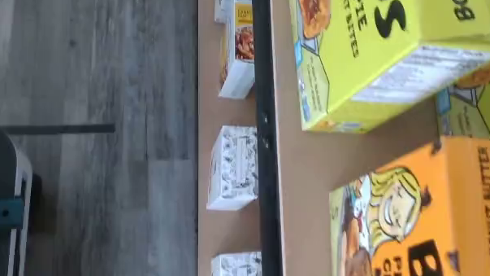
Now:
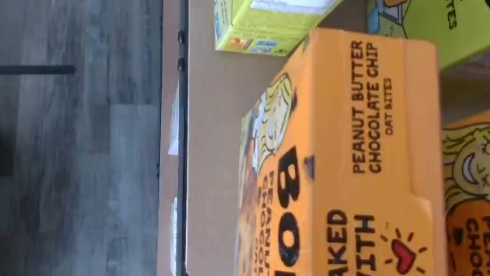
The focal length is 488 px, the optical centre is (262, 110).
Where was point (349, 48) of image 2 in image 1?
[477, 153]
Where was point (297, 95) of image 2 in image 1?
[429, 193]
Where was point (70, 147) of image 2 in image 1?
[110, 204]
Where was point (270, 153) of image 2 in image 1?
[391, 239]
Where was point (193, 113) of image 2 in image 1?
[286, 189]
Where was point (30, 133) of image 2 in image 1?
[72, 191]
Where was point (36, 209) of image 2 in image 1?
[78, 267]
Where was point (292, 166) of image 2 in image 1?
[430, 257]
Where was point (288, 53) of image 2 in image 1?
[367, 131]
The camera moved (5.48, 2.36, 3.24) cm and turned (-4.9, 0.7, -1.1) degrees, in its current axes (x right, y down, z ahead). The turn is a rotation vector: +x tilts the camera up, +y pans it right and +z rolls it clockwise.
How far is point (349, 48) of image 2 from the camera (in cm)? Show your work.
Match in image 1: (477, 153)
Lens distortion: small
Corrected for the turn = (477, 153) rotated by (4.9, -0.7, 1.1) degrees = (469, 115)
Disparity in x = 469 - 349 = 120 px
Pixels from centre = 469 - 262 = 207 px
Depth = (focal length * move right - pixels from centre * move ahead) / disparity = (488 * 5.48 - 207 * 3.24) / 120 = (2674.24 - 670.68) / 120 = 2003.56 / 120 = 16.7 cm
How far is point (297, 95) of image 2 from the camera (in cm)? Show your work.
Match in image 1: (429, 193)
Lens distortion: small
Corrected for the turn = (429, 193) rotated by (4.9, -0.7, 1.1) degrees = (419, 153)
Disparity in x = 419 - 297 = 122 px
Pixels from centre = 419 - 262 = 157 px
Depth = (focal length * move right - pixels from centre * move ahead) / disparity = (488 * 5.48 - 157 * 3.24) / 122 = (2674.24 - 508.68) / 122 = 2165.56 / 122 = 17.8 cm
